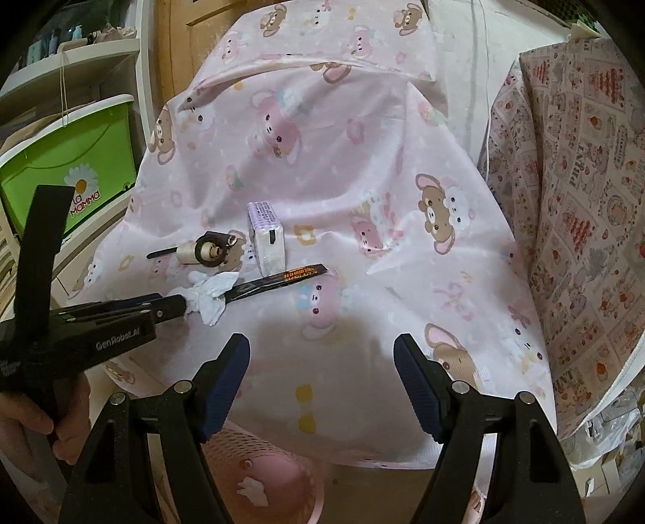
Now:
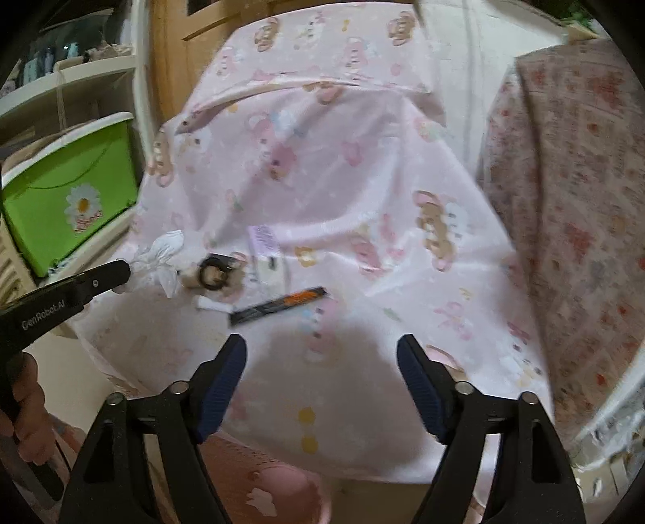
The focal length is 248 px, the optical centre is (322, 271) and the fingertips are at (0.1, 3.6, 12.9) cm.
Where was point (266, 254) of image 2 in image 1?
[266, 227]
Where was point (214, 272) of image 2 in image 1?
[211, 248]
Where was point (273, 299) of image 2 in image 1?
[272, 275]
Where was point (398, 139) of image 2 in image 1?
[402, 121]
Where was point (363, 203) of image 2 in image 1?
[365, 181]
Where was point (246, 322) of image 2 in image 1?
[243, 298]
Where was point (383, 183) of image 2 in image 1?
[386, 163]
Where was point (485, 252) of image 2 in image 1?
[486, 238]
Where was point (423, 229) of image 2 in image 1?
[424, 213]
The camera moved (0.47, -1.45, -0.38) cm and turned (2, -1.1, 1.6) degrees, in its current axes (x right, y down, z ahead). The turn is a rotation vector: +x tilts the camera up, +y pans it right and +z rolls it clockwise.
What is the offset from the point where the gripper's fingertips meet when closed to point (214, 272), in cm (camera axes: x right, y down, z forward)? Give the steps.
Match in image 1: (211, 248)
Lens distortion: too large to triangulate
Depth: about 26.4 cm
Right of the camera: about -12.3 cm
Down from the camera: about 0.1 cm
From the fingertips = (right, down, depth) - fingertips = (-12.3, 0.1, 26.4) - (0.1, 3.6, 12.9) = (-12.4, -3.5, 13.5) cm
If I closed now, would that point be between the fingertips? no
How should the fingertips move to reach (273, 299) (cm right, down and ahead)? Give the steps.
Match in image 1: (272, 275)
Lens distortion: small
Without the rotation = (272, 275) rotated by (-2, 1.1, -1.6) degrees = (277, 285)
Shift in y = 285 - 299 = -14 px
Pixels from centre = 285 - 271 = 14 px
Depth = (focal length * move down - pixels from centre * move ahead) / shift = (248 * (-1.45) - 14 * (-0.38)) / (-14) = (-359.6 - (-5.32)) / (-14) = -354.28 / (-14) = 25.3 cm
Right of the camera = (x - centre x) * depth / focal length = (273 - 322) * 25.3 / 248 = -5.0 cm
Down from the camera = (y - centre y) * depth / focal length = (299 - 271) * 25.3 / 248 = 2.9 cm
From the fingertips = (right, down, depth) - fingertips = (-5.0, 2.9, 25.3) - (0.1, 3.6, 12.9) = (-5.1, -0.7, 12.4) cm
If I closed now, would that point be between the fingertips? no
